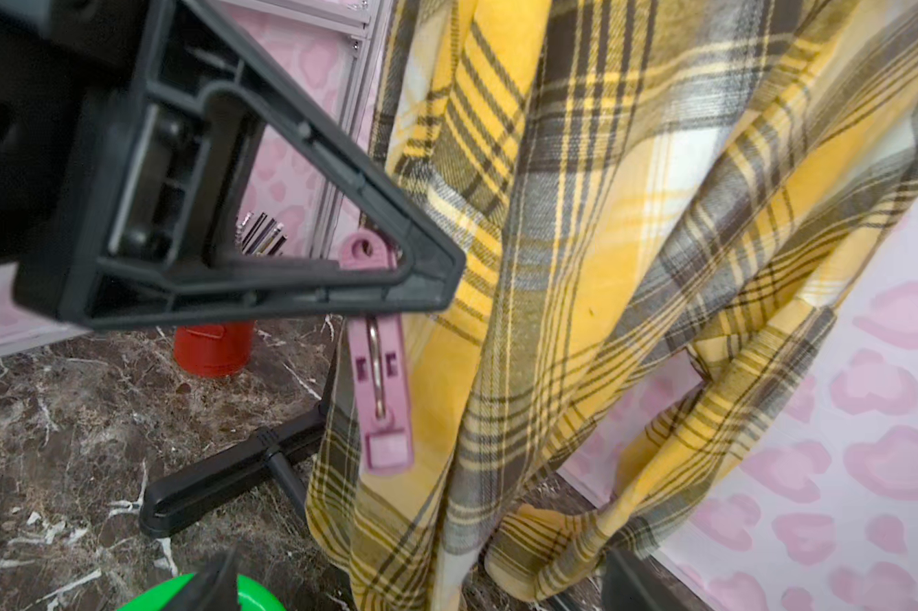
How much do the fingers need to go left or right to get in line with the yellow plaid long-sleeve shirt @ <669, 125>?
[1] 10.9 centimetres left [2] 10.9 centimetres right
2
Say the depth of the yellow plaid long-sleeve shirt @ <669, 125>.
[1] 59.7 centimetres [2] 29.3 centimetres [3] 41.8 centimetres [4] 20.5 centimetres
4
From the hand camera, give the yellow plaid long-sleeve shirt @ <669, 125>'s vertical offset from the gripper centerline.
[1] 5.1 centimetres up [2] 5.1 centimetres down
1
